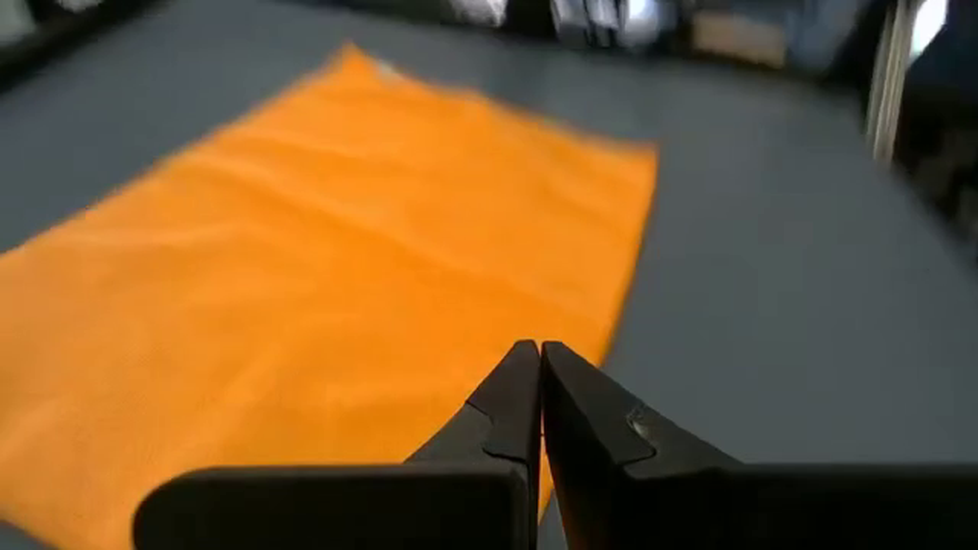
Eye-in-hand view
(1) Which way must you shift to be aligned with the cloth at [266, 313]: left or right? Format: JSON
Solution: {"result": "left"}
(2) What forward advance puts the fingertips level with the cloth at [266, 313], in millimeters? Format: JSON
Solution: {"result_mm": 135}
